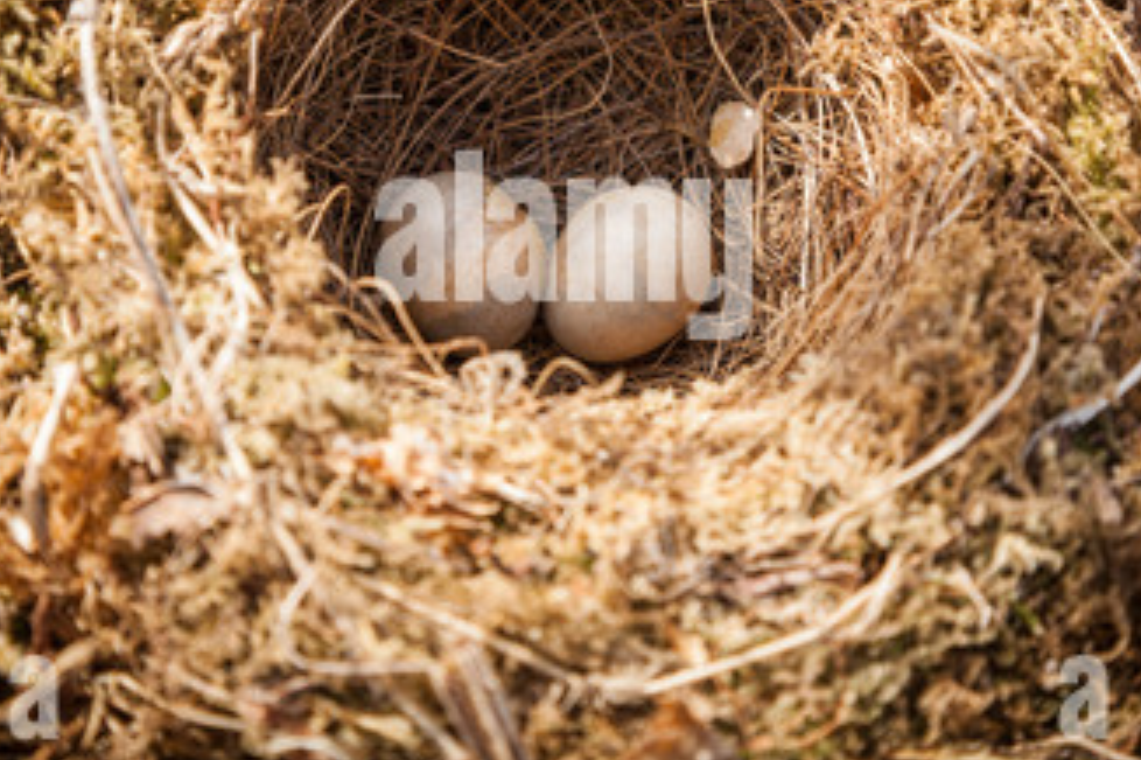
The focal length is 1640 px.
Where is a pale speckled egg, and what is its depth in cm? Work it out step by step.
Location: (628, 274)
Edge pixels: (568, 351), (680, 197)
Apparent span = √((680 − 568)² + (351 − 197)²) = 190 px
Actual span ≈ 2.0 cm
Distance = focal length × actual span / apparent span = 1640 × 2.0 / 190 = 17.3 cm
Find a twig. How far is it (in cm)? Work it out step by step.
Location: (775, 646)
Edge pixels: (610, 698), (901, 576)
Apparent span = √((901 − 610)² + (698 − 576)²) = 316 px
Actual span ≈ 2.6 cm
Distance = focal length × actual span / apparent span = 1640 × 2.6 / 316 = 13.5 cm
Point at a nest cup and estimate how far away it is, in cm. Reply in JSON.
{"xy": [575, 29], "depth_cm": 18.6}
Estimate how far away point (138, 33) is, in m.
0.153
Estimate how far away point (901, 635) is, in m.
0.135
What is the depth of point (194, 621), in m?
0.133
